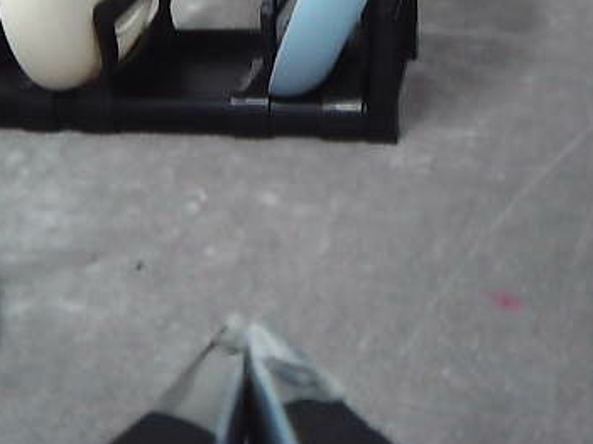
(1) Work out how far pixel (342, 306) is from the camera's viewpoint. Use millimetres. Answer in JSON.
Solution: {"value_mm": 312}
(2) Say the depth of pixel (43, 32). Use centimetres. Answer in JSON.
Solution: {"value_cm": 38.9}
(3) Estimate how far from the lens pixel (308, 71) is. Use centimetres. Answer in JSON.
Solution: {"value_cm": 38.4}
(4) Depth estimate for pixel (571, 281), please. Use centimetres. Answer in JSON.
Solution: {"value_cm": 31.2}
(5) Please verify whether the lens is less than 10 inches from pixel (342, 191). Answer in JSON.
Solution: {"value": false}
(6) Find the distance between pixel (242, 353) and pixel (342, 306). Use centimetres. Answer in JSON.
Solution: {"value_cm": 19.8}
